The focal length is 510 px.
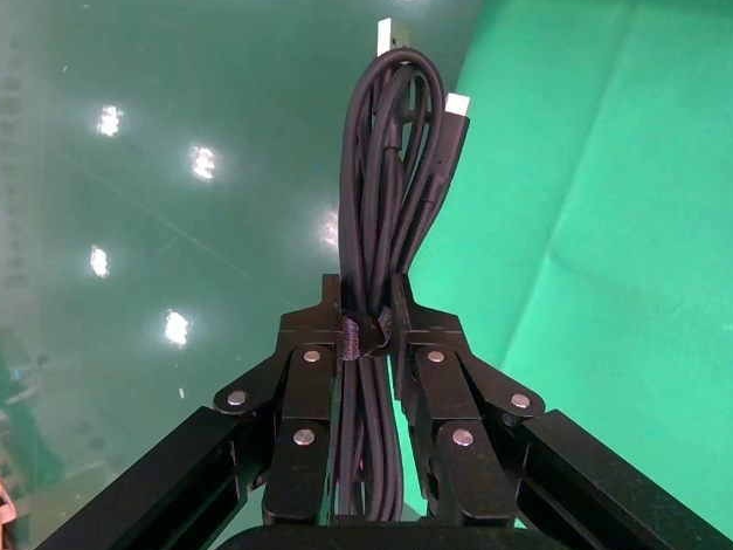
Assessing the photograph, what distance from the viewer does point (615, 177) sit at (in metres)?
0.279

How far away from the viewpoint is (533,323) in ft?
1.035

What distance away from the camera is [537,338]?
315 mm

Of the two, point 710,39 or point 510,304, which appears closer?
point 710,39

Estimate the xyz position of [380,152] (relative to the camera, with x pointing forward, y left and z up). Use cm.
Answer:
(15.4, -0.4, 3.7)

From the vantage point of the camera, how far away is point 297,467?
0.284ft

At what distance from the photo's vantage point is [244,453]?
0.333 ft

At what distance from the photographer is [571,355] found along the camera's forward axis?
303 millimetres

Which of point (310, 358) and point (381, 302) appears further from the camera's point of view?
point (381, 302)

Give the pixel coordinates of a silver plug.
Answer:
[456, 104]

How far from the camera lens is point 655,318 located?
274 mm

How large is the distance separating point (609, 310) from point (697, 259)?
0.161ft

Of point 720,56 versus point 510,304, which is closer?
point 720,56

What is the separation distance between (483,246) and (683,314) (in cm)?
11.4

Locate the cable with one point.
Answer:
(389,172)

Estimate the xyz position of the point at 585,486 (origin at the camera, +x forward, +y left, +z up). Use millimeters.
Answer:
(90, -38, -37)

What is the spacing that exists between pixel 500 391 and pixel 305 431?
4.5 centimetres

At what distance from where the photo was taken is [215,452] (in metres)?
0.093

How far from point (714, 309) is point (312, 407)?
23.9 cm
